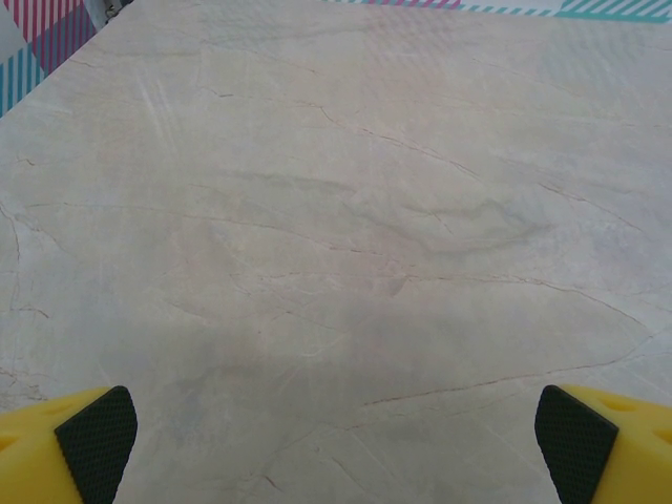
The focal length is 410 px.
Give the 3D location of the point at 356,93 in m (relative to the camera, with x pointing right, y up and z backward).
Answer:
(0.017, 0.104, -0.267)

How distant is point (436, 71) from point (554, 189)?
123mm

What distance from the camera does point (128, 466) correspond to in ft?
0.45

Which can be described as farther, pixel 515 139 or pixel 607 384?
pixel 515 139

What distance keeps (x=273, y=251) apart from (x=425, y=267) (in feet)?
0.23

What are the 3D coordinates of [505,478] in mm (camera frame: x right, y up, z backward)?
(57, -73, -133)

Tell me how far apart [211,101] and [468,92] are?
0.547ft

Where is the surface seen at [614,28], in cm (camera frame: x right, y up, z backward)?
(22.2, 17.5, -31.8)

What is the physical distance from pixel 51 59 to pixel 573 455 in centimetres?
46.4

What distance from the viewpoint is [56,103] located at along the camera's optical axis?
0.27m

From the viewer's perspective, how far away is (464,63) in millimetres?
290

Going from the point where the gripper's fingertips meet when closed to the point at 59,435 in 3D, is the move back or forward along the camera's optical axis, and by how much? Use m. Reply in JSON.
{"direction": "back", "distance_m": 0.023}

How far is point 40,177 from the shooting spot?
0.731ft

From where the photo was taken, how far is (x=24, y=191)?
21.7cm

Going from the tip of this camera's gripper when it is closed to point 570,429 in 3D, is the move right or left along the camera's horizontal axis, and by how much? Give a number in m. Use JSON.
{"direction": "right", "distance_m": 0.047}

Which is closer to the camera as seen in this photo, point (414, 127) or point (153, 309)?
point (153, 309)

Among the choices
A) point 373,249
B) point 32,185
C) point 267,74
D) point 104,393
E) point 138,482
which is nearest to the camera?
point 104,393

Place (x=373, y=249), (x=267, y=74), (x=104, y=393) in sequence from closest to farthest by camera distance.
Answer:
(x=104, y=393) < (x=373, y=249) < (x=267, y=74)

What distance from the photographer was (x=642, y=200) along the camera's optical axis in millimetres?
207

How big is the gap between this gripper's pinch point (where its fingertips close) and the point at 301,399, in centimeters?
6.0

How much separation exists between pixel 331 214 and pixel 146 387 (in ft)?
0.36

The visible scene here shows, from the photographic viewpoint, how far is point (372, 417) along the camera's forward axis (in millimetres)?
145

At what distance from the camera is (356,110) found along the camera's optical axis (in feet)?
0.84

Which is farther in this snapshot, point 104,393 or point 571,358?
point 571,358

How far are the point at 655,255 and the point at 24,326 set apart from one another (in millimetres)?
277

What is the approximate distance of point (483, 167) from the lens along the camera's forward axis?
0.731ft

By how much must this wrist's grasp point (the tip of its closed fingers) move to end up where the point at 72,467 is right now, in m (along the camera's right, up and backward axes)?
(-0.047, -0.003, 0.019)
